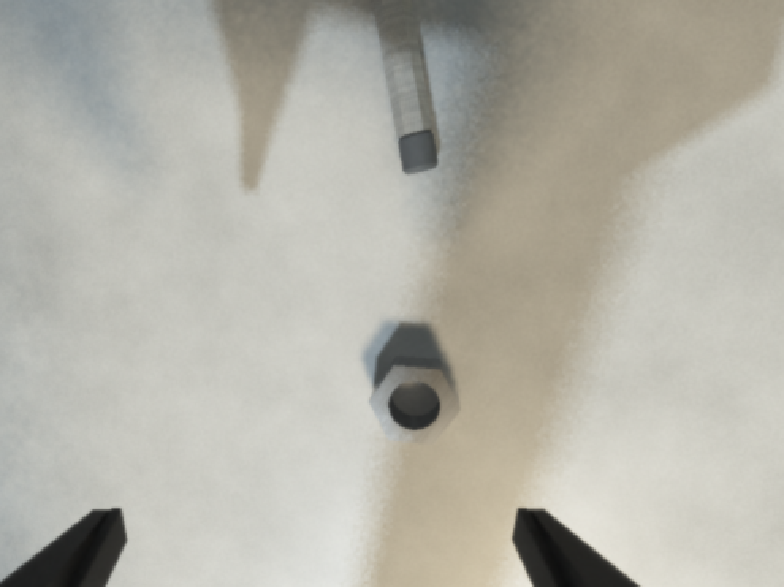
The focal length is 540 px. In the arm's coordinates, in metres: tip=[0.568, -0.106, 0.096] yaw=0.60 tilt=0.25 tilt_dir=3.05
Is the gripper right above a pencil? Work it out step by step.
Pencil: at (399, 45)
Spot straight below the gripper: (365, 405)
Gap right in the picture ~ 0.008 m
Gap up in the picture ~ 0.111 m
Picture right, in the arm's axes = (cos(yaw), sin(yaw)) = (cos(0.60), sin(0.60)) = (0.825, 0.565)
Picture up, in the arm's axes = (-sin(yaw), cos(yaw)) = (-0.565, 0.825)
Move = gap right * picture right + gap up * picture up = 0.008 * (0.825, 0.565) + 0.111 * (-0.565, 0.825) = (-0.056, 0.096) m
Target = tip + move = (0.568, -0.106) + (-0.056, 0.096) = (0.512, -0.010) m
Distance to move = sqrt((-0.056)**2 + 0.096**2) = 0.111 m
Lined up (within 0.02 m)? 0.111 >= 0.02, so no
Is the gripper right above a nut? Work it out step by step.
Nut: at (409, 423)
Spot straight below the gripper: (365, 405)
Gap right in the picture ~ 0.016 m
Gap up in the picture ~ -0.003 m
Picture right, in the arm's axes = (cos(yaw), sin(yaw)) = (cos(0.60), sin(0.60)) = (0.825, 0.565)
Picture up, in the arm's axes = (-sin(yaw), cos(yaw)) = (-0.565, 0.825)
Move = gap right * picture right + gap up * picture up = 0.016 * (0.825, 0.565) + (-0.003) * (-0.565, 0.825) = (0.015, 0.007) m
Target = tip + move = (0.568, -0.106) + (0.015, 0.007) = (0.583, -0.099) m
Distance to move = sqrt(0.015**2 + 0.007**2) = 0.017 m
Lined up (within 0.02 m)? 0.017 < 0.02, so yes
